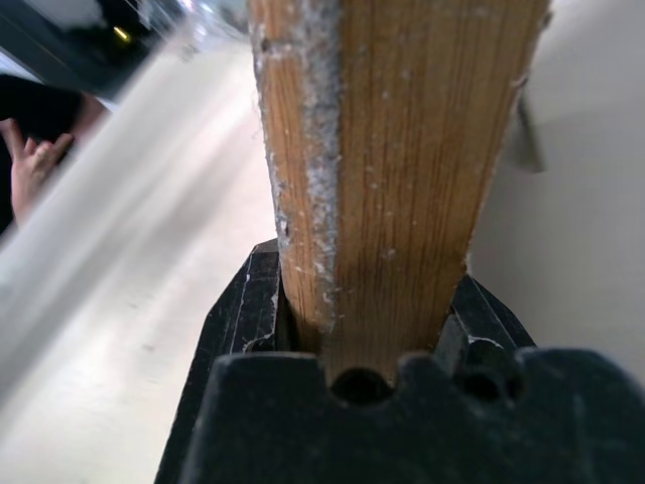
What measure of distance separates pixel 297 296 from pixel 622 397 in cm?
4.8

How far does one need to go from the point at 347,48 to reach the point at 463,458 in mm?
53

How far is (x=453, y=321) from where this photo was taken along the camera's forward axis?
70 mm

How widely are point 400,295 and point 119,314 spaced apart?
258 mm

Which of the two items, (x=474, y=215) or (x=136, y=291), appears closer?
(x=474, y=215)

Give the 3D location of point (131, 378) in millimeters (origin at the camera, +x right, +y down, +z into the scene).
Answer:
(-103, 76, 219)

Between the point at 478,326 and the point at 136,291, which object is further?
the point at 136,291

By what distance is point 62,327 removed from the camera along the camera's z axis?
1.038ft

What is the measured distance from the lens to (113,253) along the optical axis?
1.091ft

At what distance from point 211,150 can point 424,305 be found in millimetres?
286

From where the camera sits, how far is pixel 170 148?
380mm

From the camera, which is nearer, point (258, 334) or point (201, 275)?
point (258, 334)

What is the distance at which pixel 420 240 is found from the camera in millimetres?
58

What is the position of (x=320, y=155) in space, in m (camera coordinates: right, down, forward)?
(0.001, -0.013, 0.060)

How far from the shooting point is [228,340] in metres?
0.063

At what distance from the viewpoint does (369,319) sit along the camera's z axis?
66 millimetres

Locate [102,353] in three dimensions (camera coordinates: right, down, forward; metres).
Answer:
(-0.139, 0.072, 0.255)

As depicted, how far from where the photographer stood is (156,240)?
0.967ft

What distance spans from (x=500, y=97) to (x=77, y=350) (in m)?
0.314

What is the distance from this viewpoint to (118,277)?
0.302 meters

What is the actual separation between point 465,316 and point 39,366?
34.3 cm

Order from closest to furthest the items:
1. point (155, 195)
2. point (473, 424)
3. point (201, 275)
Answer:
point (473, 424), point (201, 275), point (155, 195)

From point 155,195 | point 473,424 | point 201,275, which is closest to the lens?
point 473,424
